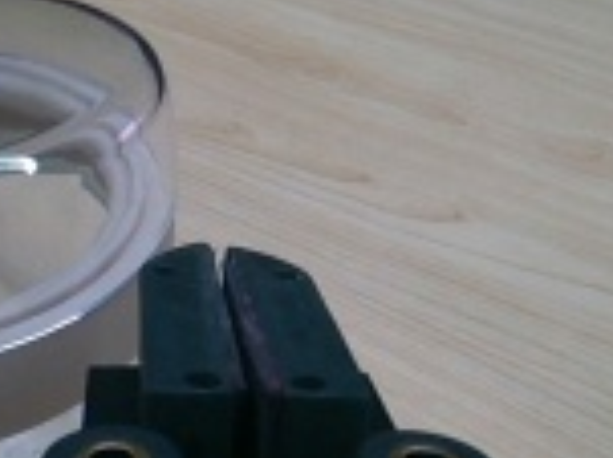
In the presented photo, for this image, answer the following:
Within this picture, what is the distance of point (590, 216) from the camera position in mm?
307

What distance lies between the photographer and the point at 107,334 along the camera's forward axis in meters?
0.095

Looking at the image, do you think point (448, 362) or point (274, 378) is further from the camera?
point (448, 362)

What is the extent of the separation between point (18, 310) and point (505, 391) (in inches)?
6.33

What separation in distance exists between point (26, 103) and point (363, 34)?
26.6cm

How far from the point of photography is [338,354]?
0.084 metres

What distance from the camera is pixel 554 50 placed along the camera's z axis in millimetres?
404

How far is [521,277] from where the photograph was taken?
0.276 meters

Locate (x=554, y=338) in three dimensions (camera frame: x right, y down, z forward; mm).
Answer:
(66, 31, 257)

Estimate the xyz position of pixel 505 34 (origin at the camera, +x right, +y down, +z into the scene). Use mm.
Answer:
(83, -84, 411)

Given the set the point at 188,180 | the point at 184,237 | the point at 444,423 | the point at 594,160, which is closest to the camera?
the point at 444,423

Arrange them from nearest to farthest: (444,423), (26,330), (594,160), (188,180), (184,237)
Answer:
(26,330) < (444,423) < (184,237) < (188,180) < (594,160)

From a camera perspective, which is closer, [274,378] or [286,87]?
[274,378]

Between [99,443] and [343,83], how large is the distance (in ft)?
0.978

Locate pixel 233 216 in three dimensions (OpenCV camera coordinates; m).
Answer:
(-0.024, -0.004, 0.281)

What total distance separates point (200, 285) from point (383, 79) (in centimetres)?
28.1

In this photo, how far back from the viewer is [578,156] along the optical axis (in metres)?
0.337

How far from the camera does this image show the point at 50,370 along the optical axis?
0.348ft

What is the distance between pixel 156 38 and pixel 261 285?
0.960 feet

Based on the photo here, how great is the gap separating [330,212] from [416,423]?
0.087 m

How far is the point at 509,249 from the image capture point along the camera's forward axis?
0.286m

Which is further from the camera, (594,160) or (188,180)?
(594,160)

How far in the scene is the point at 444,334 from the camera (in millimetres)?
252
